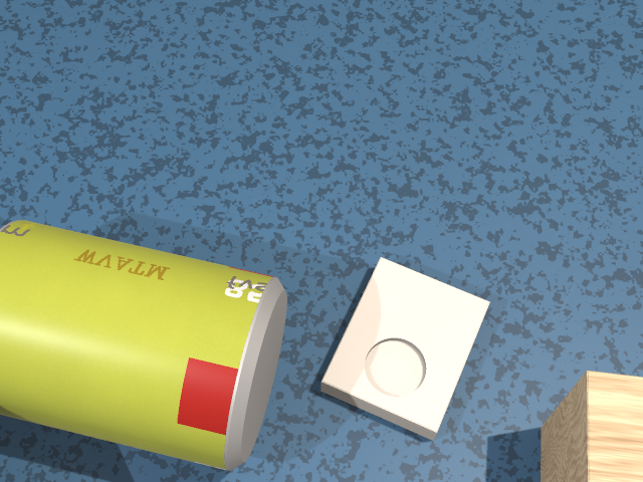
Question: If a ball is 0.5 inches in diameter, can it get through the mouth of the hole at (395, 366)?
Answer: Yes.

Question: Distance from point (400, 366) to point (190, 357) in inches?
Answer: 4.0 inches.

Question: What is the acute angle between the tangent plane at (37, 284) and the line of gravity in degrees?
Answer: 87 degrees.

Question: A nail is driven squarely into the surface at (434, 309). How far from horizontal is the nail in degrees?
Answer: 90 degrees.

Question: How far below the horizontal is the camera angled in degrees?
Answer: 63 degrees.

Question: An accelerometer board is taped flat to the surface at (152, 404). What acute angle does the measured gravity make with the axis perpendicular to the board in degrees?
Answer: 47 degrees.

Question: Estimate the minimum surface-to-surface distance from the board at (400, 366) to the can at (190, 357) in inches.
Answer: 0.8 inches.

